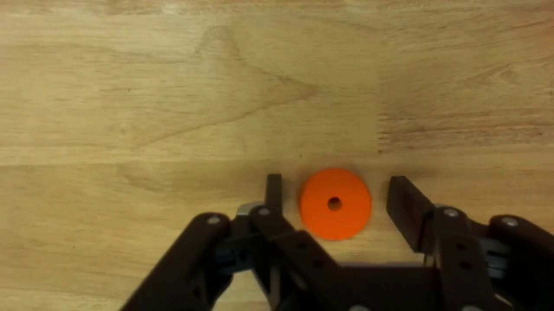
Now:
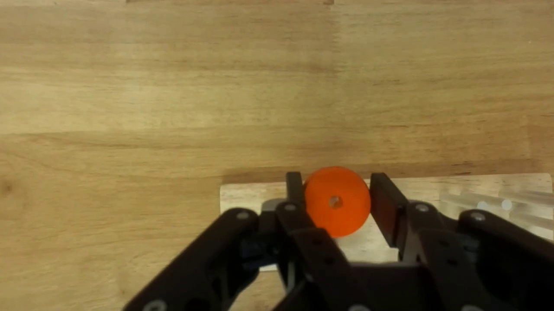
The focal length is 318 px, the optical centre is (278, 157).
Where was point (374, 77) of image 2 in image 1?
out of view
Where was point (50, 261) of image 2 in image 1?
out of view
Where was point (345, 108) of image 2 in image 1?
out of view
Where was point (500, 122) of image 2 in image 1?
out of view
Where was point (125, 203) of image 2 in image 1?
out of view
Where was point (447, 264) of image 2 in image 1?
on the gripper
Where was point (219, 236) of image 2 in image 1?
on the gripper
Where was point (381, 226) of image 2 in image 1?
on the gripper
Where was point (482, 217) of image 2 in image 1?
on the gripper
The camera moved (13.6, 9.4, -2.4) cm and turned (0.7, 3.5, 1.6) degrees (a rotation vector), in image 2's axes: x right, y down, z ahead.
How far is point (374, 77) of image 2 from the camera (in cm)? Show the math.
In image 1: out of view, so can't triangulate
Depth ≈ 20.9 cm
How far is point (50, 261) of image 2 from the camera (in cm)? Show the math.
In image 1: out of view, so can't triangulate
Depth ≈ 19.2 cm
